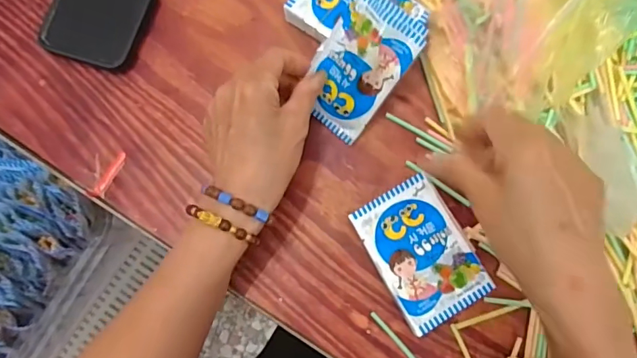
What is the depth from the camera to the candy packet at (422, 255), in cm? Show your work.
Edges: (384, 193), (458, 314)
True size parallel to the image plane ≈ 11.1 cm
Size in pixels = √((458 - 384)² + (314 - 193)²) = 142 px
Focal length ≈ 480 px
Depth = focal length × true size / size in pixels = 480 × 11.1 / 142 = 37.5 cm
